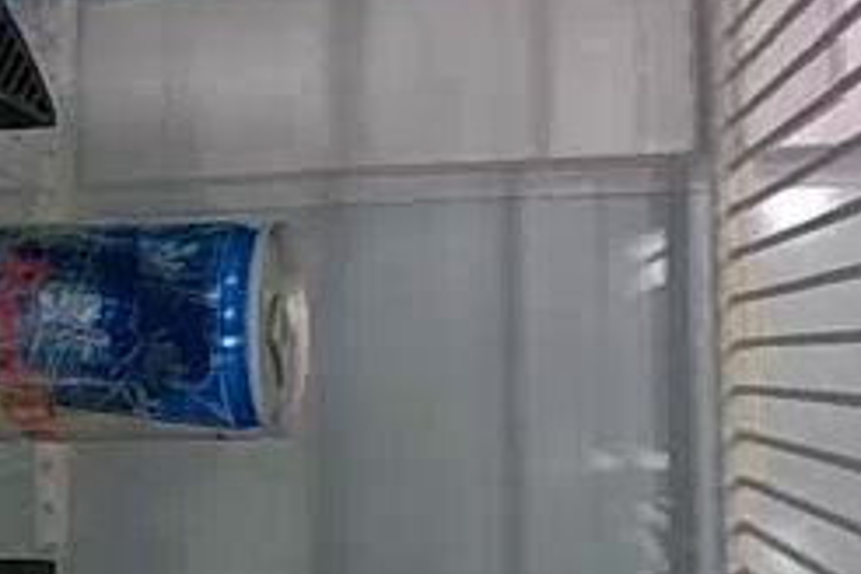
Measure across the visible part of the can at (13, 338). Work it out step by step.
Real span ≈ 4.8 cm
Edge pixels: (11, 230), (16, 440)
Apparent span = √((16 - 11)² + (440 - 230)²) = 210 px
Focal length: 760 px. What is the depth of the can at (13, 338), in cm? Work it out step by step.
Distance from the camera = focal length · real span / apparent span = 760 · 4.8 / 210 = 17.4 cm
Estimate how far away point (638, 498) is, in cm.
31.5
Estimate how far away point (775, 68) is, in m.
0.263
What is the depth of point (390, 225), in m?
0.332
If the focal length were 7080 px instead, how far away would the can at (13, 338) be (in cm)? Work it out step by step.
Distance from the camera = focal length · real span / apparent span = 7080 · 4.8 / 210 = 161.8 cm
